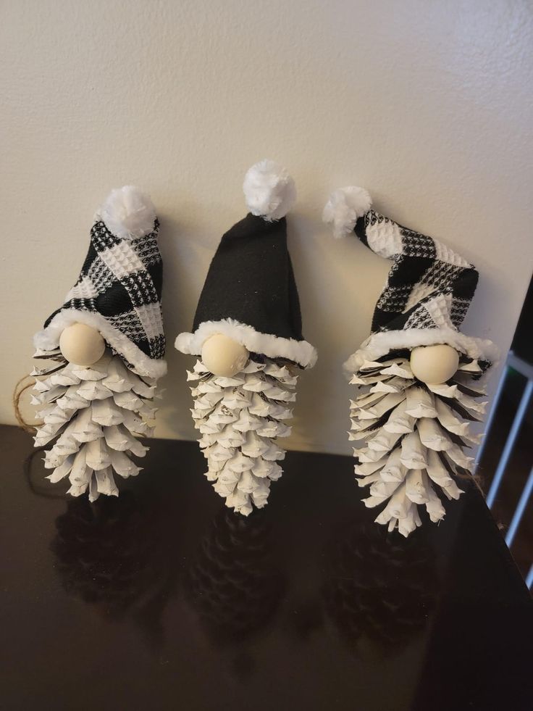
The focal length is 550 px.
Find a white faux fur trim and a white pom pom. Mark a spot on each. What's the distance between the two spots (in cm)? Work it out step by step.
White faux fur trim: pixel (421, 339), depth ≈ 28.7 cm
White pom pom: pixel (269, 190), depth ≈ 27.9 cm
Difference in the image plane ≈ 10.9 cm
Depth difference = 28.7 − 27.9 = 0.8 cm
Straight-line distance = √(difference in the image plane² + depth difference²) = √(10.9² + 0.8²) = 10.9 cm
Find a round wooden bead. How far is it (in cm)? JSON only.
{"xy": [434, 363], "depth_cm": 28.3}
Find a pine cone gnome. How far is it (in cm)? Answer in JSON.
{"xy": [248, 346], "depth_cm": 28.4}
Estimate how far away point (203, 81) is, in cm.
29.1
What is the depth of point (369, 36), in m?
0.280
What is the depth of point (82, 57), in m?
0.291
